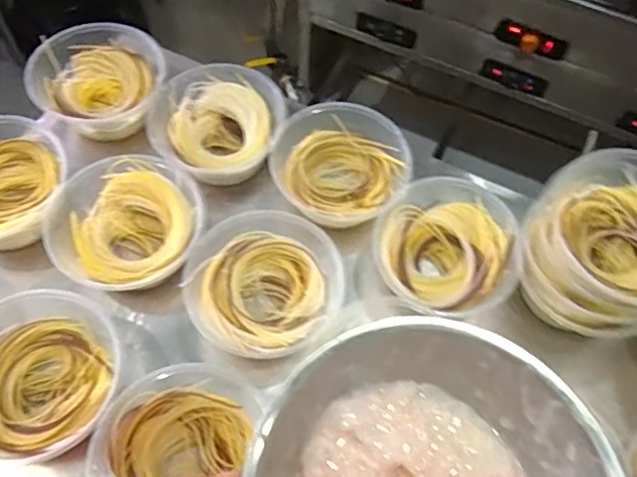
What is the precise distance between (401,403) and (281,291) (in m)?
0.212

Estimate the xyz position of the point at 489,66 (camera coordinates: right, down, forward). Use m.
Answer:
(0.357, -0.360, 1.177)

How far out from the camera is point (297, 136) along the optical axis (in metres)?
0.721

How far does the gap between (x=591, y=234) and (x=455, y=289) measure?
15.6 cm

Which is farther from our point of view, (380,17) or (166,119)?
(380,17)

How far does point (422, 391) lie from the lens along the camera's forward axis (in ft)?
1.688

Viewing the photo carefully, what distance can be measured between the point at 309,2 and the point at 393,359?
1.009 meters

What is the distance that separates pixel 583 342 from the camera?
661 millimetres

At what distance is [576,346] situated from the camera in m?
0.662

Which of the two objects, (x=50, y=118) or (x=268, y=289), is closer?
(x=268, y=289)

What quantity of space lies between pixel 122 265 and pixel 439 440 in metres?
0.388

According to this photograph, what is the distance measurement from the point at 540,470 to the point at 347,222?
319 millimetres

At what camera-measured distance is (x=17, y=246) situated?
665 millimetres

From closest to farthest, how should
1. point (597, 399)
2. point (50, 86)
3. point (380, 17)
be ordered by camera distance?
point (597, 399) → point (50, 86) → point (380, 17)

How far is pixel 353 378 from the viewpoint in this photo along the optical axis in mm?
495

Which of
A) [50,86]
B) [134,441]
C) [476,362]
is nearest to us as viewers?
[476,362]

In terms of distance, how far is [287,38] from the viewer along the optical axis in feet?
4.679

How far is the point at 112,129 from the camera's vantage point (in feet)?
2.422

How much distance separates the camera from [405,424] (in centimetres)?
49.4

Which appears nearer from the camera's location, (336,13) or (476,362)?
(476,362)

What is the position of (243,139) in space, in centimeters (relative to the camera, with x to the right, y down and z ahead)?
(-10.0, -13.1, 74.8)

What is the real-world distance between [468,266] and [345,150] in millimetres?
215

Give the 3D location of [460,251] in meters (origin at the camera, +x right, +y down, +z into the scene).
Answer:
(0.170, 0.016, 0.678)
